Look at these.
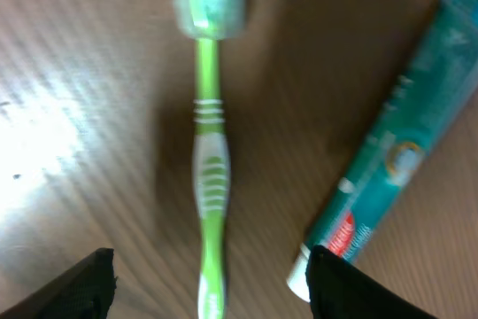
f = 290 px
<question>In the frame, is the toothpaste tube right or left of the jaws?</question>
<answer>Right</answer>
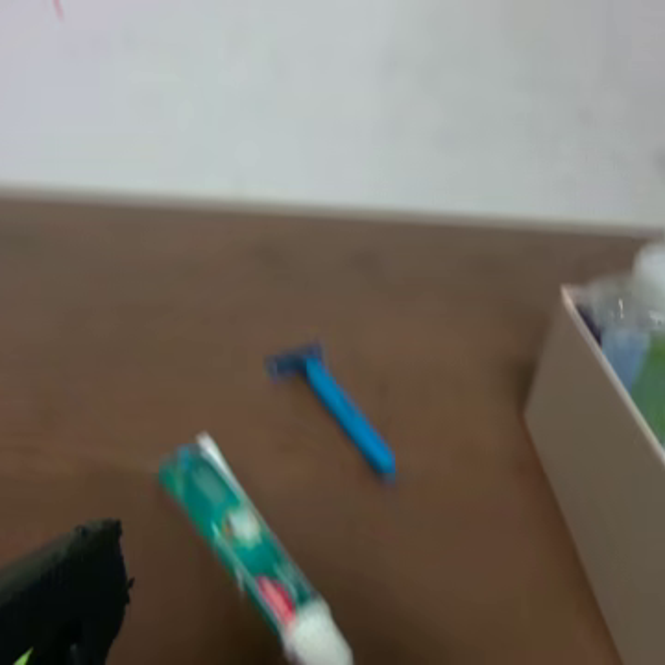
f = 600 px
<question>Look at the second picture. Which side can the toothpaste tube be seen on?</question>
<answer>Left</answer>
